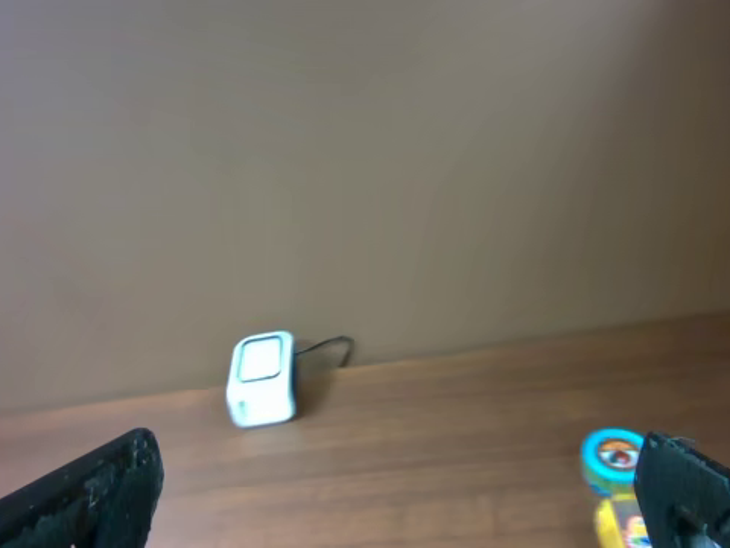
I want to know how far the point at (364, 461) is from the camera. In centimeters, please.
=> 62.4cm.
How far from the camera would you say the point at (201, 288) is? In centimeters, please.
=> 79.8cm.
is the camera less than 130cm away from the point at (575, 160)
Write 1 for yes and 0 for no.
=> 1
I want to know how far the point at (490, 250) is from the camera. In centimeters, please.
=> 74.1cm.
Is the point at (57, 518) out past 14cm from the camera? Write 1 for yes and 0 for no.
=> 0
